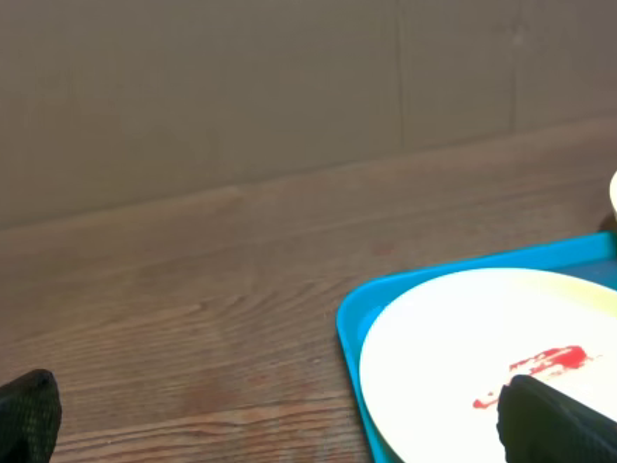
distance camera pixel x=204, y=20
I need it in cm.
About 52.7 cm from the camera.
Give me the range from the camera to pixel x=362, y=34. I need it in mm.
Roughly 553 mm.
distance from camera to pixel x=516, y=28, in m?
0.568 m or so.
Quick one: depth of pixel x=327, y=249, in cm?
Pixel x=327, y=249 sits about 44.7 cm away.
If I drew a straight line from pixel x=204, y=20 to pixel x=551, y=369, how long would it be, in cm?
Looks like 49.3 cm.
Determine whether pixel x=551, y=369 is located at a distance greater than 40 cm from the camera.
nope
